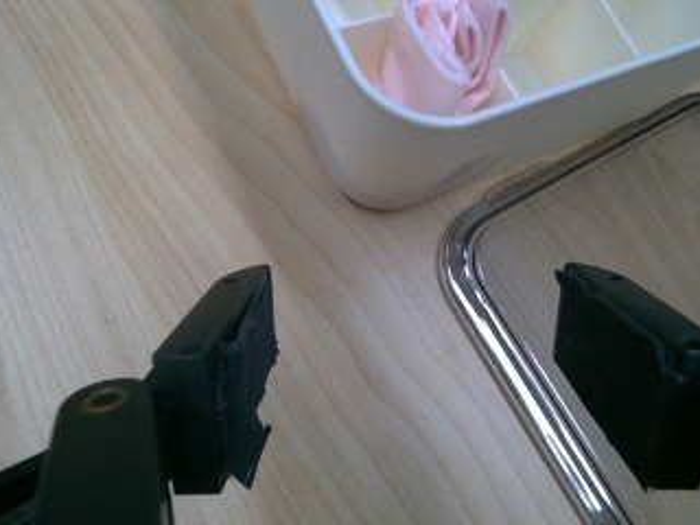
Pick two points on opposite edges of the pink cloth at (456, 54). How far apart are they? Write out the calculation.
Real span ≈ 4.1 cm
Edge pixels: (389, 38), (500, 65)
Span in the image = sqrt((500 - 389)^2 + (65 - 38)^2) = 114 px
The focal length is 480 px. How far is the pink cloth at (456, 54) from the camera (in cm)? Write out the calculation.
Depth = focal length * real span / span in the image = 480 * 4.1 / 114 = 17.3 cm
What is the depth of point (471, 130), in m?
0.14
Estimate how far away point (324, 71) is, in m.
0.14
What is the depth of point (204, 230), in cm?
18.2
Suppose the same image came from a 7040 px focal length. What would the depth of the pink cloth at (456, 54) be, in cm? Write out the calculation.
Depth = focal length * real span / span in the image = 7040 * 4.1 / 114 = 253.2 cm
